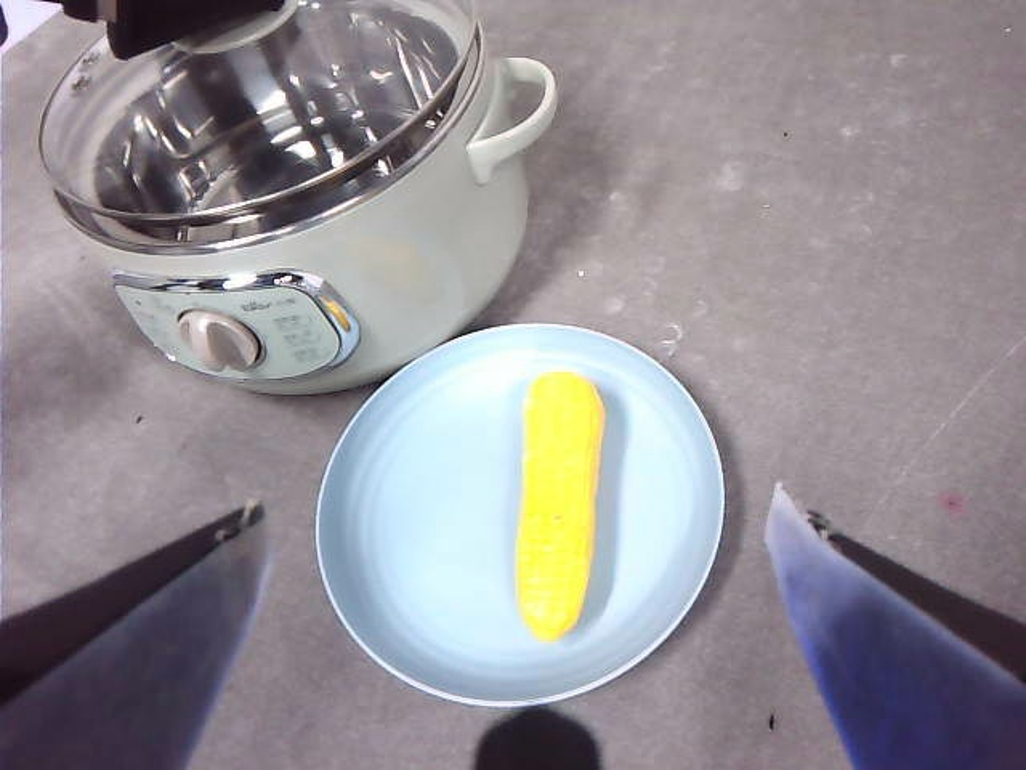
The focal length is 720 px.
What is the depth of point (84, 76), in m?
0.408
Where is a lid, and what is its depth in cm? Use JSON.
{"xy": [321, 95], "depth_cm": 48.7}
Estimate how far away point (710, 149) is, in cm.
49.9
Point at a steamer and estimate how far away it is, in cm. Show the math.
Location: (433, 259)
Edges: (55, 197), (526, 197)
Size in pixels = 526 - 55 = 471 px
True size ≈ 24.4 cm
Distance from the camera = focal length · true size / size in pixels = 720 · 24.4 / 471 = 37.3 cm
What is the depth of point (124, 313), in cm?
50.3
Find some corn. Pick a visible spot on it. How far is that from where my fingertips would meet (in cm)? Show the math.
Where the fingertips would meet: pixel (525, 522), depth ≈ 13.4 cm
Corn: pixel (561, 499), depth ≈ 32.9 cm
Ahead = object depth - fingertip depth = 32.9 - 13.4 = 19.5 cm
Right of the fingertips ≈ 1.7 cm
Down from the fingertips ≈ 2.8 cm
Straight-line distance = √(ahead² + right² + down²) = √(19.5² + 1.7² + 2.8²) = 19.8 cm
